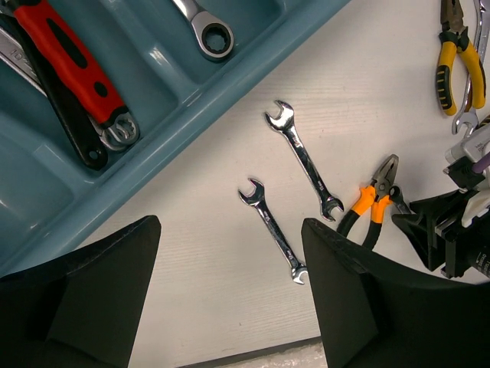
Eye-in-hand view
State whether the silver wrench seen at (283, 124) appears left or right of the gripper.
Right, I think.
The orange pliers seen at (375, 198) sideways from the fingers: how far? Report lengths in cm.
Maybe 17 cm right.
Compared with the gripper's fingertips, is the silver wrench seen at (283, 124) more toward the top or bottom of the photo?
The silver wrench seen at (283, 124) is closer to the top edge than the gripper's fingertips.
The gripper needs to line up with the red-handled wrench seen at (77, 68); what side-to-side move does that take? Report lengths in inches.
Close to 5 in left.
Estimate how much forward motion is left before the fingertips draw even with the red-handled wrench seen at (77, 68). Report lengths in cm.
Roughly 15 cm.
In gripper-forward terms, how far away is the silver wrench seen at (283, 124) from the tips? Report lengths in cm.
18 cm from the fingertips.
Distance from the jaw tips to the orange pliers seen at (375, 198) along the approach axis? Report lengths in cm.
Around 14 cm to go.
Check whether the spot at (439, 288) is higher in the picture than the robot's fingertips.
No.
